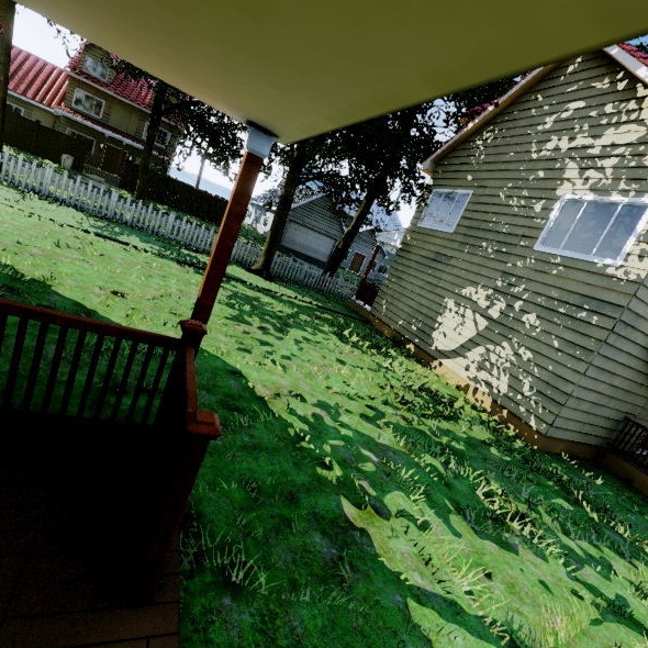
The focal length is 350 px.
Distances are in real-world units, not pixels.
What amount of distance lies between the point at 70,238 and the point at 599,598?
1123 cm

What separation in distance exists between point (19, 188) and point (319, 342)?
37.6 feet

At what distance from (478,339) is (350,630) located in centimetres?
838

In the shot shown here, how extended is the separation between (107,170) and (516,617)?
3667 cm

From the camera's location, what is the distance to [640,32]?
643 mm

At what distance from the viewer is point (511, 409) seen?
8.27 m

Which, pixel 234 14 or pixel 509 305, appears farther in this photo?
pixel 509 305

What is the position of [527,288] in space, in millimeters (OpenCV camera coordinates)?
(5022, -871, 8705)

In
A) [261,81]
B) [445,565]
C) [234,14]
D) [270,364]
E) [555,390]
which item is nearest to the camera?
[234,14]

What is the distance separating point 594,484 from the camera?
23.0 feet

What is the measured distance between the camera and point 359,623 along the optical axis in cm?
242

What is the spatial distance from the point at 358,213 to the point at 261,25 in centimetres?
1906

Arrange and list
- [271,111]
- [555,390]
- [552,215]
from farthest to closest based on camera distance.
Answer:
[552,215] → [555,390] → [271,111]

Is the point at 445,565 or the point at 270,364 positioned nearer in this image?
the point at 445,565

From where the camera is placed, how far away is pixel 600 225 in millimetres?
7705

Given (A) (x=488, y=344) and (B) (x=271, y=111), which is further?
(A) (x=488, y=344)

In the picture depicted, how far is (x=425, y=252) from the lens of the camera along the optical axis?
12.4 meters

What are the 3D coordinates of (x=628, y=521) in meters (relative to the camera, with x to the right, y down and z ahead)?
(5.21, 3.38, 6.01)

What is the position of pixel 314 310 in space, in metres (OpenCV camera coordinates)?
(-0.32, -0.46, 12.20)

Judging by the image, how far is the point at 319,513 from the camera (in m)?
3.29

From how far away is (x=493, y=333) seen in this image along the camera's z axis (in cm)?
921

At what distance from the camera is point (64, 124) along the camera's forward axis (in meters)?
27.6

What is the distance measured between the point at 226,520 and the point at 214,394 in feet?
6.29
